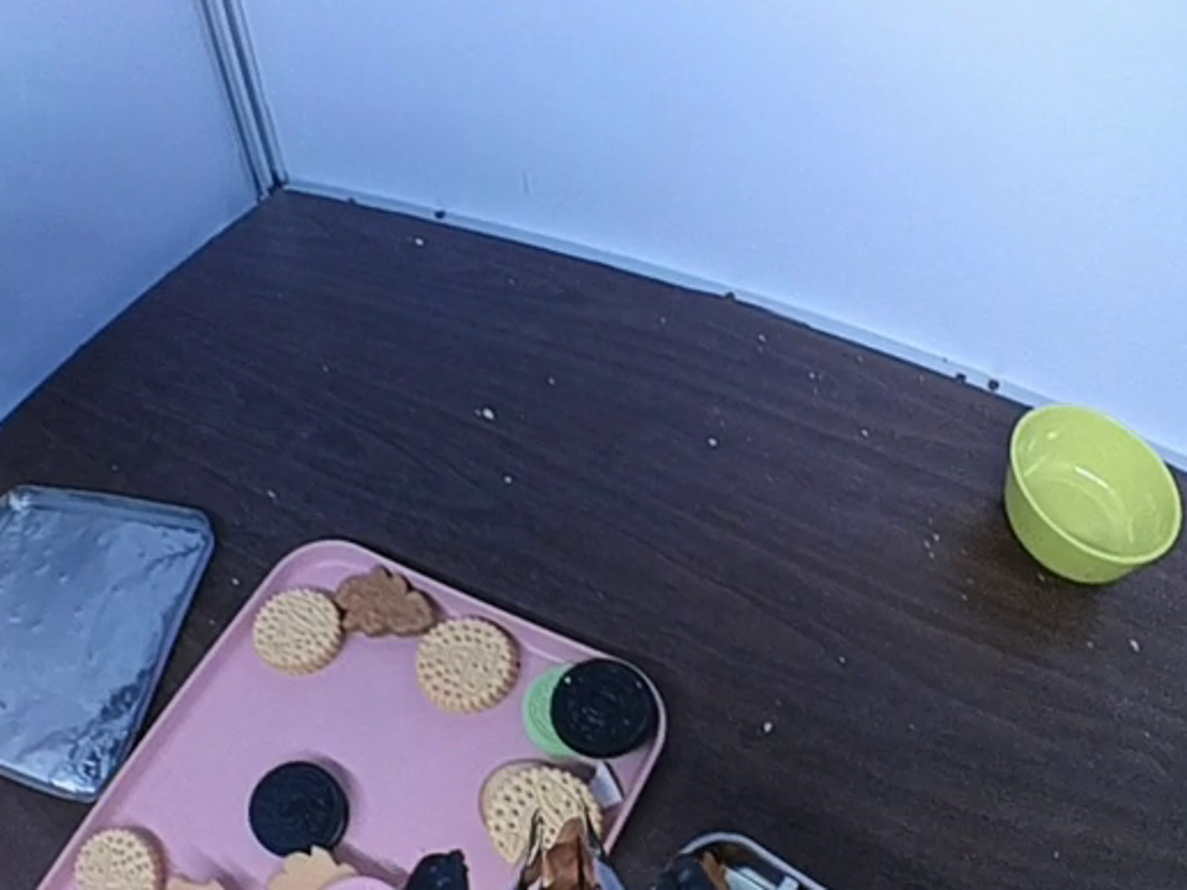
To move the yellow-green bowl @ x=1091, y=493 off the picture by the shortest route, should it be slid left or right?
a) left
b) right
b
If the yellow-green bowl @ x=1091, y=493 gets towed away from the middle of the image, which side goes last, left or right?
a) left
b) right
a
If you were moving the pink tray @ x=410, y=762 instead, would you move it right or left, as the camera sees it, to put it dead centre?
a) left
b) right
b
